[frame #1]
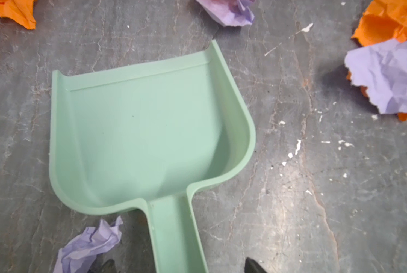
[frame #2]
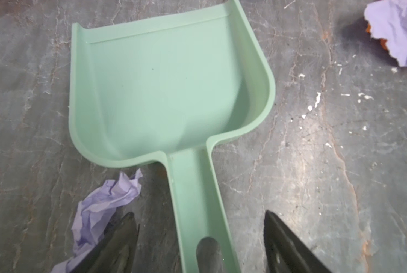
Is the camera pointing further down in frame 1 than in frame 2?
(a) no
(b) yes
a
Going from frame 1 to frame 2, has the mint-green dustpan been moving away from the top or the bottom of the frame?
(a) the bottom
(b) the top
a
